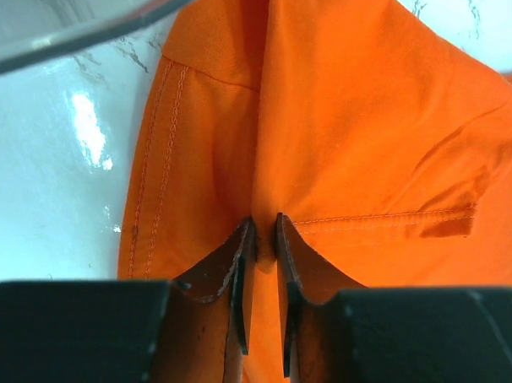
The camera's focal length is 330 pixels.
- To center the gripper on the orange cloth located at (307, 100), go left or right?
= right
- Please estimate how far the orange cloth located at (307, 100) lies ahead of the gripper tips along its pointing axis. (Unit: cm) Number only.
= 3.9
